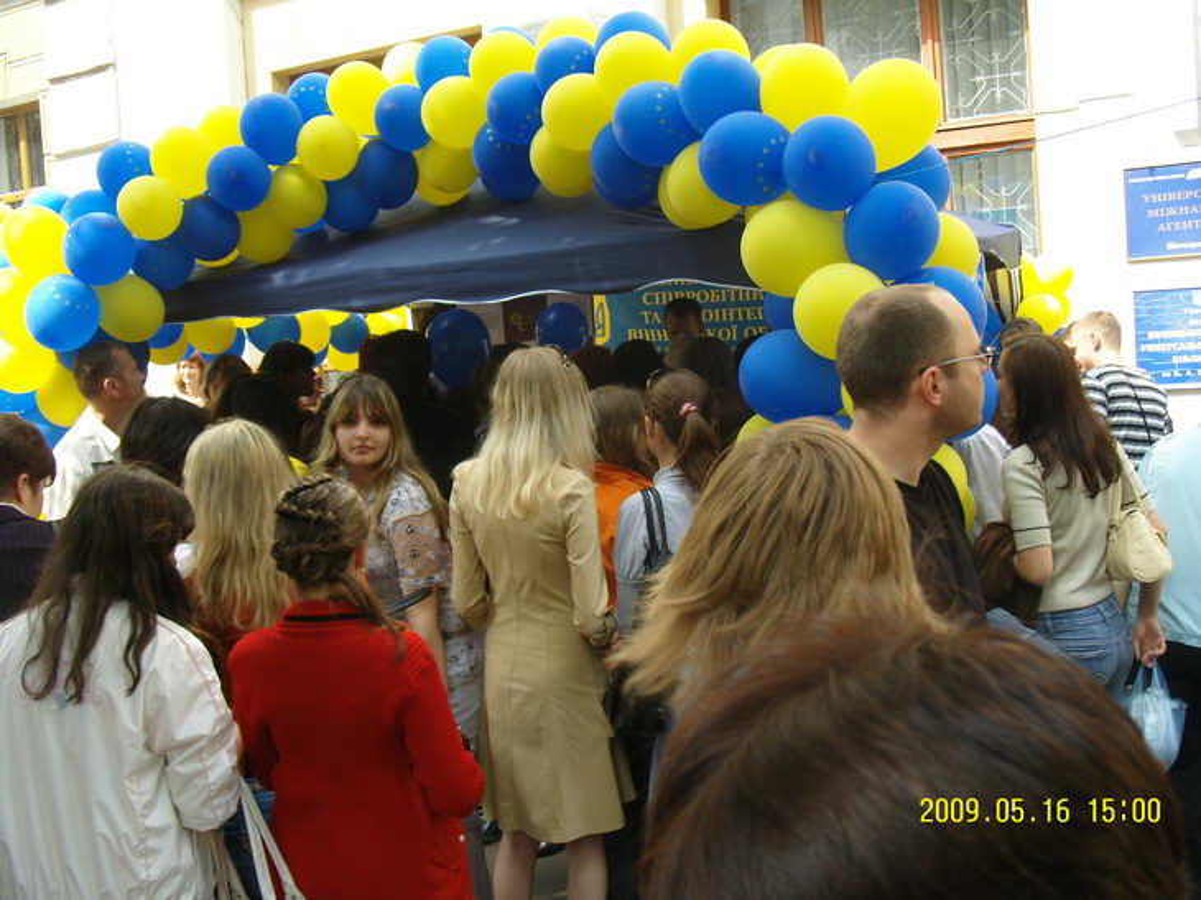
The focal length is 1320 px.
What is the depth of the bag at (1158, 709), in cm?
325.0
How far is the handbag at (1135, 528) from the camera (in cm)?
310.0
